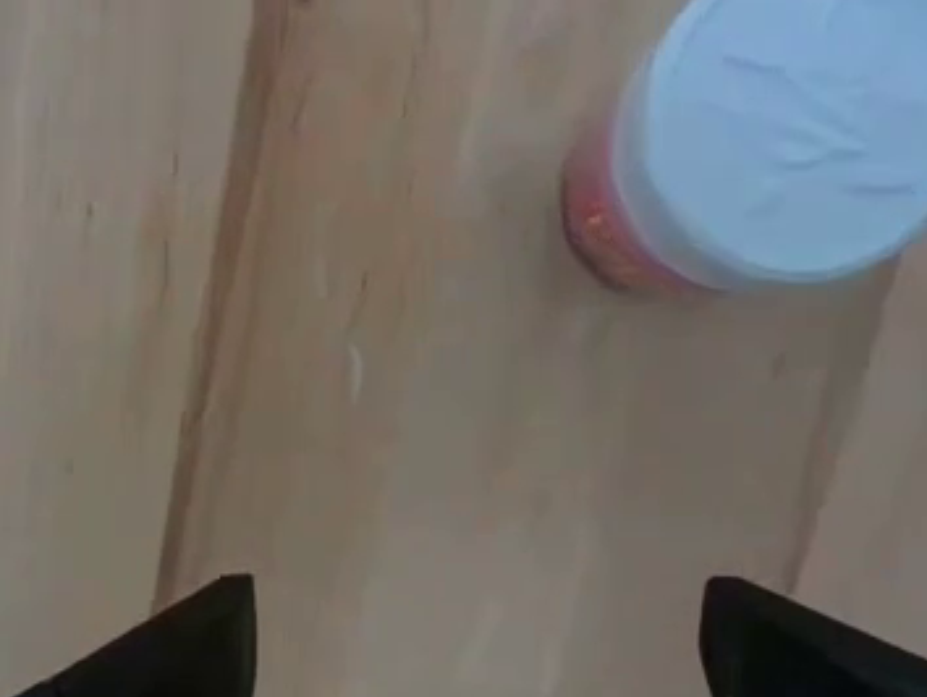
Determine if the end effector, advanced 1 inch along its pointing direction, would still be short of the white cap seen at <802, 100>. no
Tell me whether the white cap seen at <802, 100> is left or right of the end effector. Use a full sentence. The lateral correction needed for the white cap seen at <802, 100> is to the right.
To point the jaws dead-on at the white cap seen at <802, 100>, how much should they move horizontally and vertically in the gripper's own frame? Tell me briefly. Go 3.7 cm to the right and 6.3 cm up.
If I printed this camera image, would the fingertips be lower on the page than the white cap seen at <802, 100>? Yes.
